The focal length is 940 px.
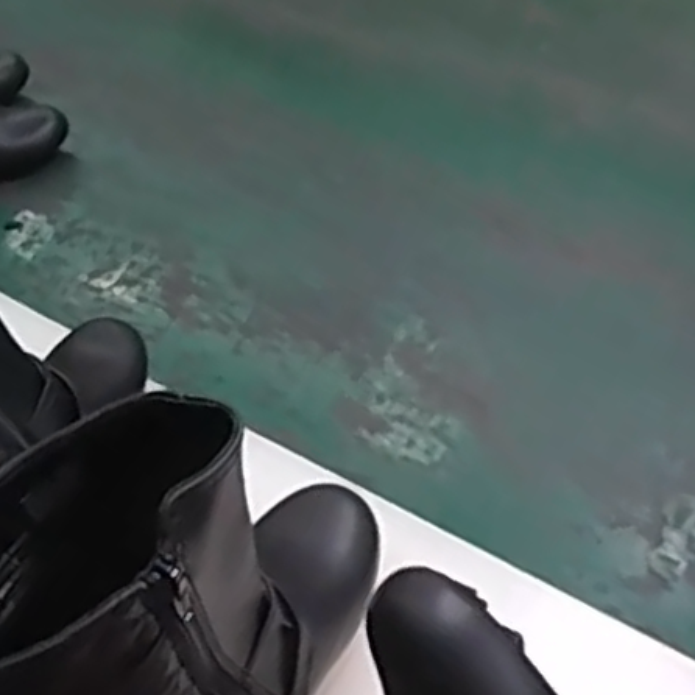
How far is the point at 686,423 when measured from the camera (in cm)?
62.7

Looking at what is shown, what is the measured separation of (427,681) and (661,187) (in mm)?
614

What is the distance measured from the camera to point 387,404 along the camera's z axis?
62.9 cm

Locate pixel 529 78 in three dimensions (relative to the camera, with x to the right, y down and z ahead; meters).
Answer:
(0.177, -0.264, 0.923)

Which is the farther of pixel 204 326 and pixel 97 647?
pixel 204 326

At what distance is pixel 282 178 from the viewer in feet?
2.698

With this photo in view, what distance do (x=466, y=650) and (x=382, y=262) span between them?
46.7cm

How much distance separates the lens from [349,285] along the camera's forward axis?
725 millimetres

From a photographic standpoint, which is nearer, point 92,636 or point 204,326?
point 92,636

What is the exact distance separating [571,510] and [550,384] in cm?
10.8

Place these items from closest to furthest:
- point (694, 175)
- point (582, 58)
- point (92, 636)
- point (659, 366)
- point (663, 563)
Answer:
point (92, 636)
point (663, 563)
point (659, 366)
point (694, 175)
point (582, 58)

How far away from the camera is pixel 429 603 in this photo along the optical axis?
30.9 centimetres

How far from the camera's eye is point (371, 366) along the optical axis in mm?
656

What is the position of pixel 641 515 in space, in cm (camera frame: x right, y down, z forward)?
(16.8, 9.5, 57.2)

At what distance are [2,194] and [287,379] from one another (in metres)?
0.377

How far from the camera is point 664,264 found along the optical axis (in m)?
0.749

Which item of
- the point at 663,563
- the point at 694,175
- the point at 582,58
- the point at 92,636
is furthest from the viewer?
the point at 582,58

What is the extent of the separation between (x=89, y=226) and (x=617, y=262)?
16.83 inches

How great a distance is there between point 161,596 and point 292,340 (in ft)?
1.388

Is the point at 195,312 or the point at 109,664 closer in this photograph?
the point at 109,664

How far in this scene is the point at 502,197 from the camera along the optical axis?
31.46 inches

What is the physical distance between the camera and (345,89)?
946 mm

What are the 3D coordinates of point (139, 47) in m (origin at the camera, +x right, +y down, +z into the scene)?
(-0.248, -0.359, 1.078)
